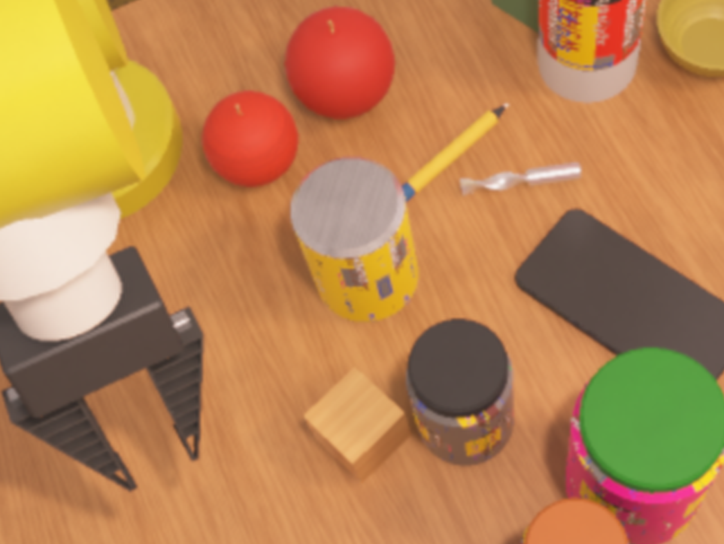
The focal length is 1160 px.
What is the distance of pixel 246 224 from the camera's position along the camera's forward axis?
877 millimetres

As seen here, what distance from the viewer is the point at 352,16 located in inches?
33.78

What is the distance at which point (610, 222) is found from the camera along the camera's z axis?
0.839 metres

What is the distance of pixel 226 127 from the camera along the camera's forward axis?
84.1 cm

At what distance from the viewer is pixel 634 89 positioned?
2.906ft

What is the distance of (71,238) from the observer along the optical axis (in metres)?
0.496

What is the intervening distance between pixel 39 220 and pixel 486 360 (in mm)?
299

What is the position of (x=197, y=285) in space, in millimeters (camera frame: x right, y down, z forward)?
(-121, 10, 860)

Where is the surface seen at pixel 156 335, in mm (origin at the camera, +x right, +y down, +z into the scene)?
(-98, 30, 558)

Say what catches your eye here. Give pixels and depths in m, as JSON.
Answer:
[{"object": "phone", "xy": [628, 294], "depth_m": 0.803}]

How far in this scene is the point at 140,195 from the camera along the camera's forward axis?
2.883ft

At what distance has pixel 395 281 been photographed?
78.5 centimetres
